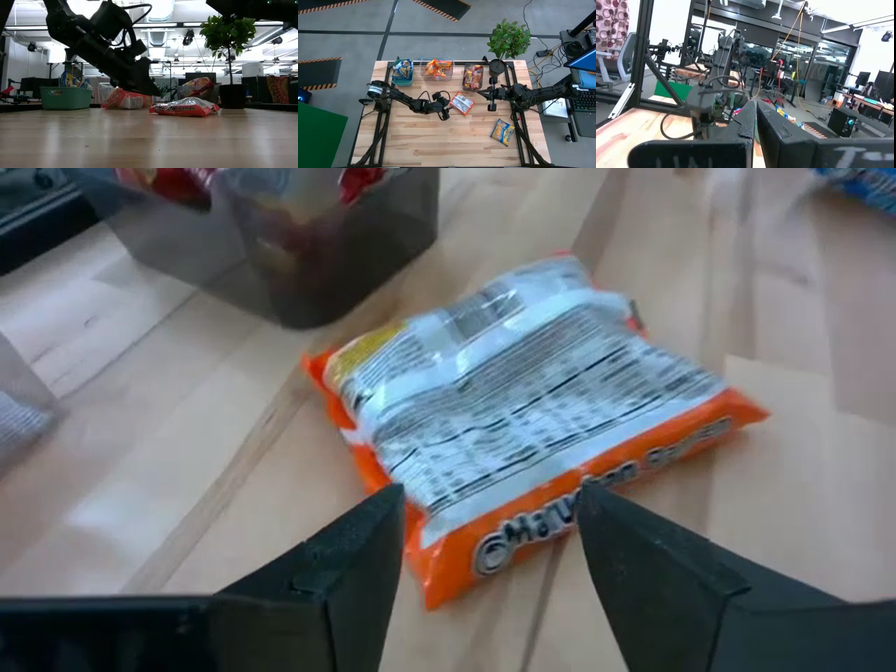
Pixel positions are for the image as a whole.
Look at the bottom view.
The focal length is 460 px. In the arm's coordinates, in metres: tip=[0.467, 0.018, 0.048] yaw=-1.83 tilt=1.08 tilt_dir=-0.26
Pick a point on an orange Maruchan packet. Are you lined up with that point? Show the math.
Orange Maruchan packet: pixel (532, 427)
Spot straight below the gripper: (487, 570)
Error right in the image ≈ 0.017 m
Error up in the image ≈ 0.046 m
Image right, in the arm's axes = (cos(yaw), sin(yaw)) = (cos(-1.83), sin(-1.83)) = (-0.256, -0.967)
Image up, in the arm's axes = (-sin(yaw), cos(yaw)) = (0.967, -0.256)
Move = error right * image right + error up * image up = 0.017 * (-0.256, -0.967) + 0.046 * (0.967, -0.256) = (0.040, -0.028) m
Goal = tip + move = (0.467, 0.018) + (0.040, -0.028) = (0.507, -0.010) m
Length of the move = sqrt(0.040^2 + (-0.028)^2) = 0.049 m
Lined up (within 0.02 m)? 0.049 >= 0.02, so no
